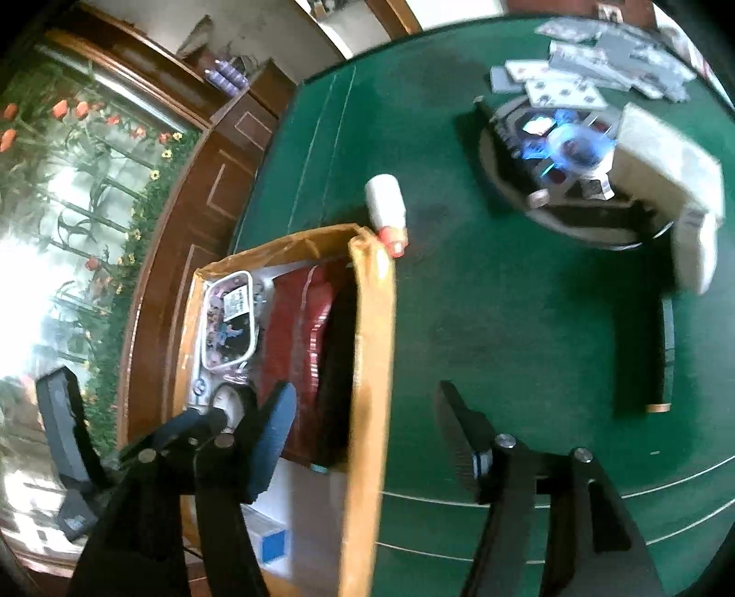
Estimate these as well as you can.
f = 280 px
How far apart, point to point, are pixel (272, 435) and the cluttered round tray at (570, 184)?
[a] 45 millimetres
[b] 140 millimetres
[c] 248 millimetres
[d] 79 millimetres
c
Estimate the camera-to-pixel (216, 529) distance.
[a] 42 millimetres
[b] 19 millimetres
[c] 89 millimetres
a
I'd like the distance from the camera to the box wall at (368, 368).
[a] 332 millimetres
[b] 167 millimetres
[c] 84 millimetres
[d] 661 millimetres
b
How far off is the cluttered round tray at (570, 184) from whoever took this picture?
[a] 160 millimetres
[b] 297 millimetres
a
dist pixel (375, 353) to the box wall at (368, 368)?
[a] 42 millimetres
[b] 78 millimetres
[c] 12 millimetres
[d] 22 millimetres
c
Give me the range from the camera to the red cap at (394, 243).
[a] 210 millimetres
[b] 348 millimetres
a
